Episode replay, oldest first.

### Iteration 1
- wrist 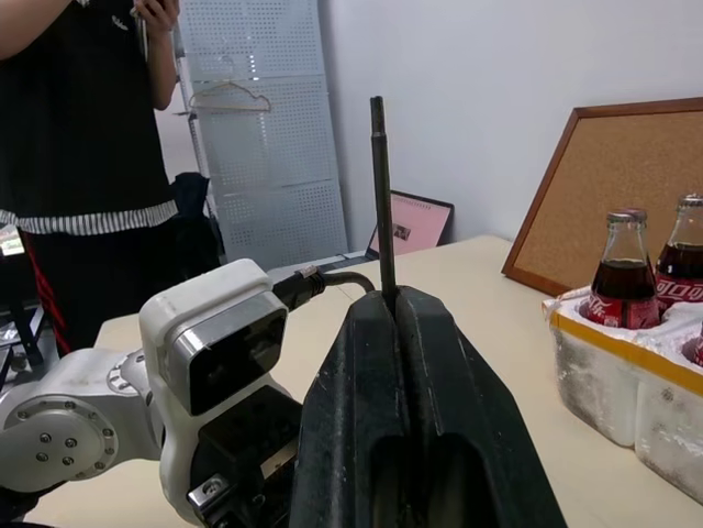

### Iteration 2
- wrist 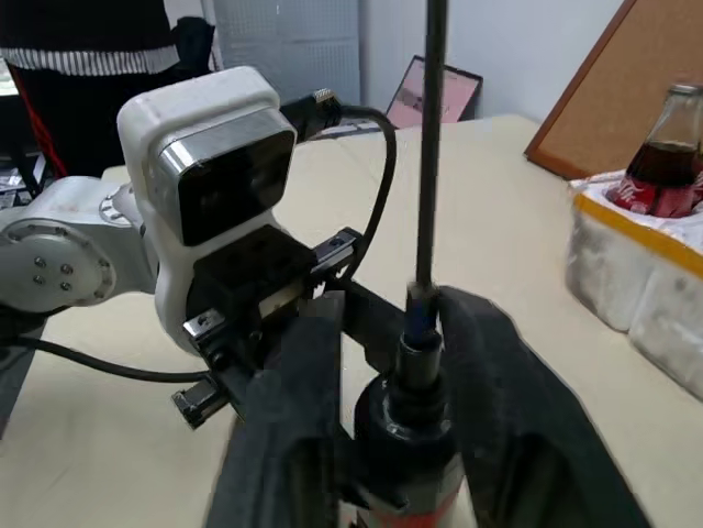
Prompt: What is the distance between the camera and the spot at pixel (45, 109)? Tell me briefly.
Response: Close to 34 in.

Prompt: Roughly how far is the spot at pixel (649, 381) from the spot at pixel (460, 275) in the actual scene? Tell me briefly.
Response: Best guess: 7 in.

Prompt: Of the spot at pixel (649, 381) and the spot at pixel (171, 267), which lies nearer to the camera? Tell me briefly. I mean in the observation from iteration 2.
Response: It's the spot at pixel (171, 267).

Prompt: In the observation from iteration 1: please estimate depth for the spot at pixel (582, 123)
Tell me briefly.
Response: Somewhere near 25 in.

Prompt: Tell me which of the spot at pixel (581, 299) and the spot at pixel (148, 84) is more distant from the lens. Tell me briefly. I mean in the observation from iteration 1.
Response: The spot at pixel (148, 84) is deeper.

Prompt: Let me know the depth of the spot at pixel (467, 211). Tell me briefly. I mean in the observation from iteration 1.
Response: 37 in or so.

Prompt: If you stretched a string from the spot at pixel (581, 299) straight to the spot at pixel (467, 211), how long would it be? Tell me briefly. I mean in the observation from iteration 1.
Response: It's about 24 in.

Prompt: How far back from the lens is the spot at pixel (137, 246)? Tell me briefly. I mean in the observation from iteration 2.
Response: The depth is 8 in.

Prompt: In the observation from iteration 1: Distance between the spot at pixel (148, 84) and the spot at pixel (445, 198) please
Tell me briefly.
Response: I get 28 in.

